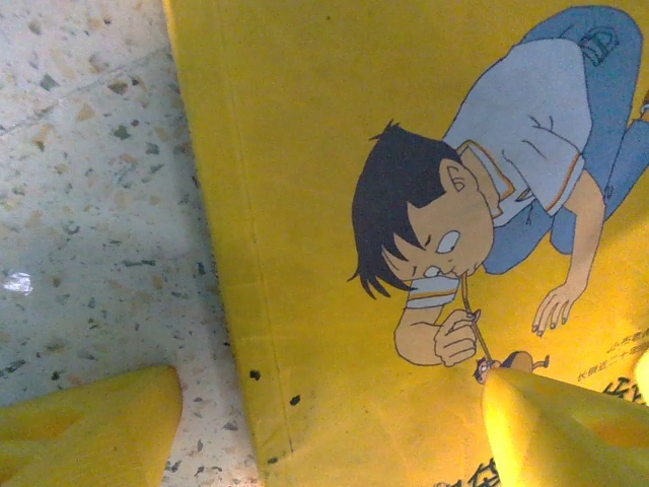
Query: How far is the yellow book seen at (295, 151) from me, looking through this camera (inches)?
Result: 3.0in
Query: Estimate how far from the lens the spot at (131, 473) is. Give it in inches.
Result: 2.9in
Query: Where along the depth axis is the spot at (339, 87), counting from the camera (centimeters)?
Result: 7.5cm
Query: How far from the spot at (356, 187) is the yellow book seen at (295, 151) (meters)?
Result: 0.015m
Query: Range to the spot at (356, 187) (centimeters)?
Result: 8.2cm
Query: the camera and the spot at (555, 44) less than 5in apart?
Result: Yes
